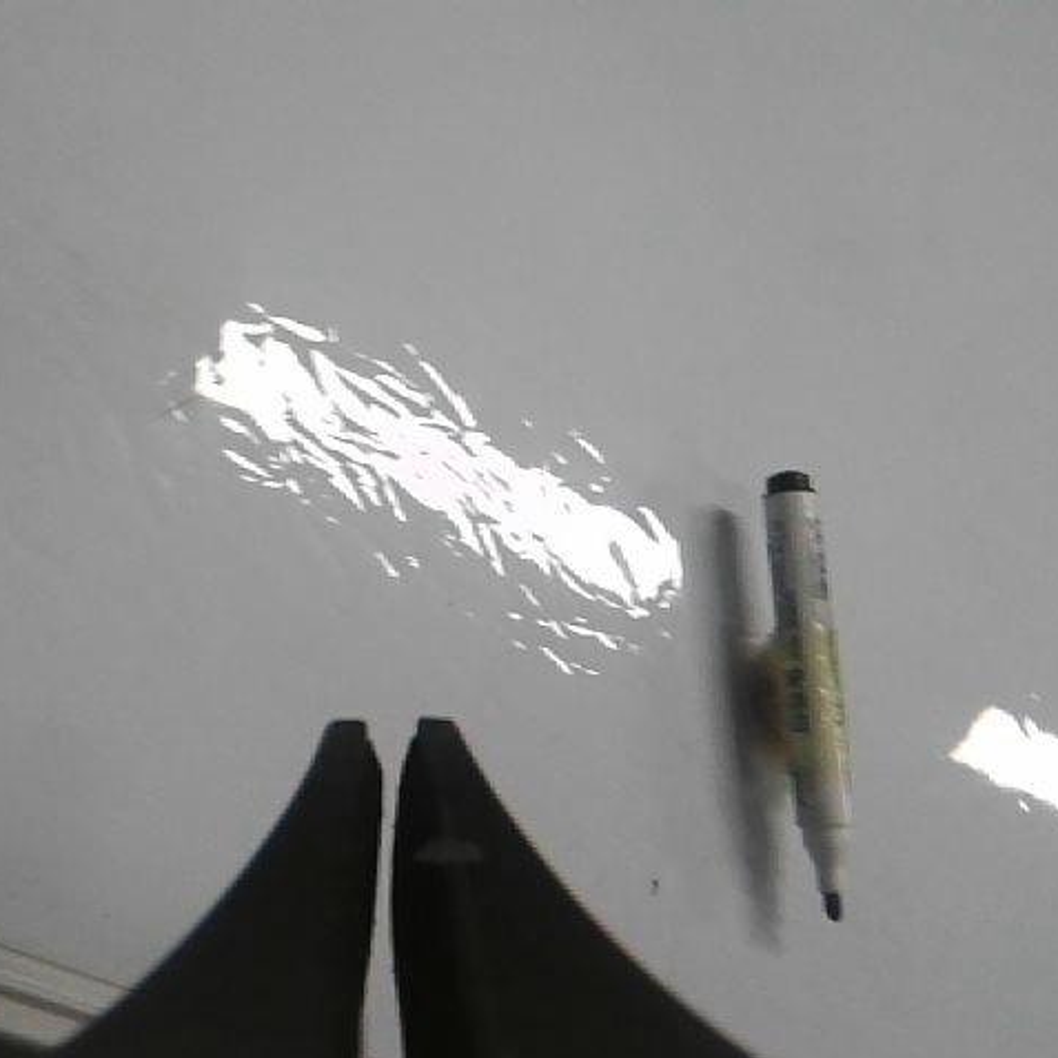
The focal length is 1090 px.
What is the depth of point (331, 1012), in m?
0.07
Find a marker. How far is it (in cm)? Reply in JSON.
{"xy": [806, 644], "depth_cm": 32.6}
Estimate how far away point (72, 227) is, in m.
0.30
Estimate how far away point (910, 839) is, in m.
0.35
